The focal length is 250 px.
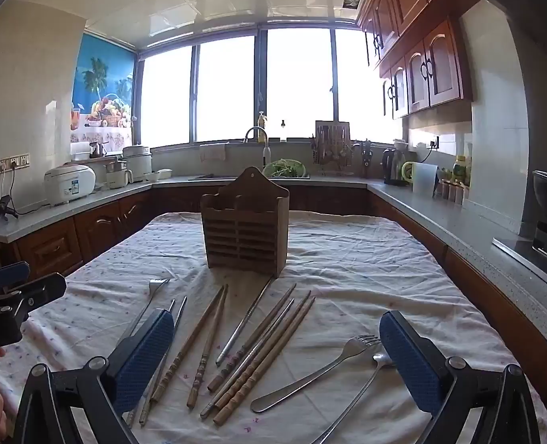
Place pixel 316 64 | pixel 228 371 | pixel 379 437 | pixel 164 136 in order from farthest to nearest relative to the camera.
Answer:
pixel 164 136
pixel 316 64
pixel 228 371
pixel 379 437

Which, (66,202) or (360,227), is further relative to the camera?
(66,202)

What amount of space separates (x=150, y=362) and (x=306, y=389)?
0.179 metres

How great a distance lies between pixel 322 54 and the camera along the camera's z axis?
1856mm

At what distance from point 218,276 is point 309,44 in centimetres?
230.2

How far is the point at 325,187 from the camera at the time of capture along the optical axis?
1431 millimetres

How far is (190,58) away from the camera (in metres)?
1.991

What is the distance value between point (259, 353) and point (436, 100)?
1.272m

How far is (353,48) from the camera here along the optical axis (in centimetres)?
178.9

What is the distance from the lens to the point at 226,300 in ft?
1.150

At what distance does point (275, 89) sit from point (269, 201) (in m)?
1.940

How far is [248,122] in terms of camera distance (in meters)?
2.117

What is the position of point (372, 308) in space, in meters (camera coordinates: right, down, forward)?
(0.143, 0.122, 0.318)

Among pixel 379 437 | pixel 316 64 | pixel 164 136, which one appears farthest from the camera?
pixel 164 136

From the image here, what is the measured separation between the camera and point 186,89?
6.849ft

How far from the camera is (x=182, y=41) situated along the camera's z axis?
1906 mm

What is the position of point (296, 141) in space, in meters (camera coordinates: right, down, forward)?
(0.186, -0.665, 1.944)

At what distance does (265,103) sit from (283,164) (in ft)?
2.419

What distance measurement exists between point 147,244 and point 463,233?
0.813 meters

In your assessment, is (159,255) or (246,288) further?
(159,255)

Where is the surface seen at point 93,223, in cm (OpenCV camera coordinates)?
(-95.0, -1.2, 104.7)

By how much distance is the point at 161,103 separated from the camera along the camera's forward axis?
215.2 cm

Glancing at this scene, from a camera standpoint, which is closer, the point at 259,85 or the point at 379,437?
the point at 379,437
